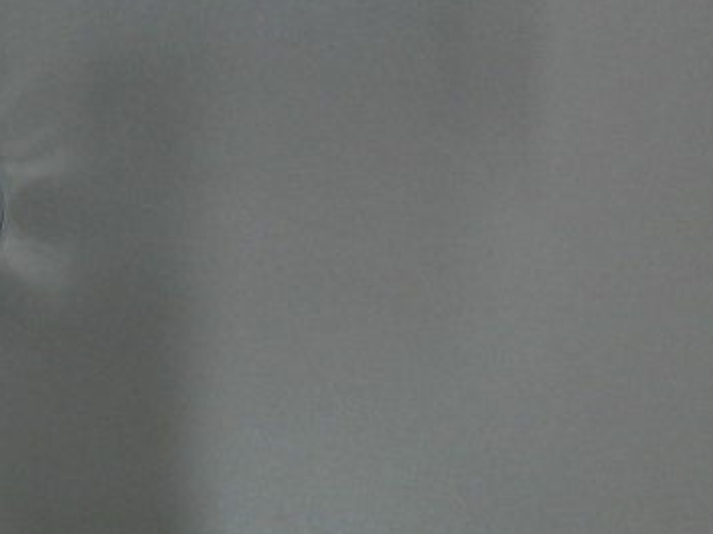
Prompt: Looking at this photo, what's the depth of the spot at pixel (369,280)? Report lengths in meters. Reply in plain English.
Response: From the lens, the spot at pixel (369,280) is about 0.365 m away.

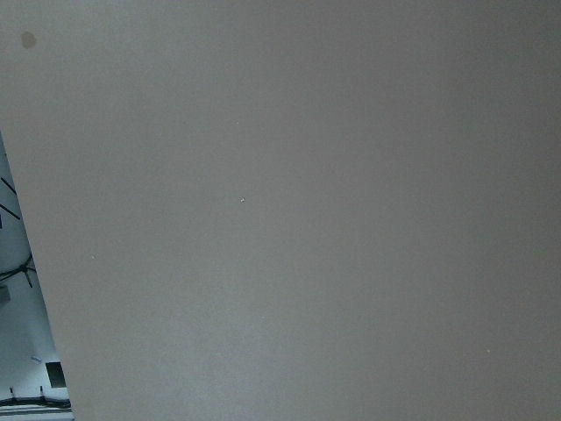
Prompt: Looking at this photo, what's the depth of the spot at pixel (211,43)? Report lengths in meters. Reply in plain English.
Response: From the lens, the spot at pixel (211,43) is about 0.346 m away.

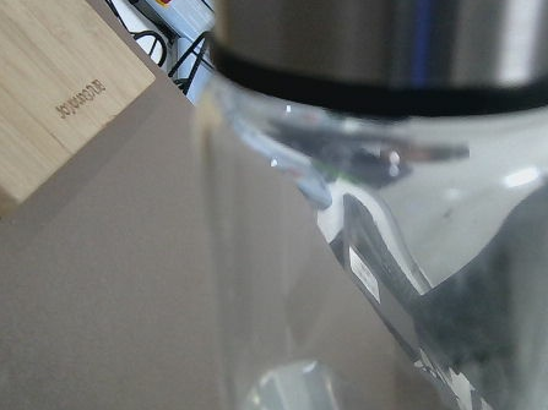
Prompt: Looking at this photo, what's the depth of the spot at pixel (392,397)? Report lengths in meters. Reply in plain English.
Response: From the lens, the spot at pixel (392,397) is about 0.247 m away.

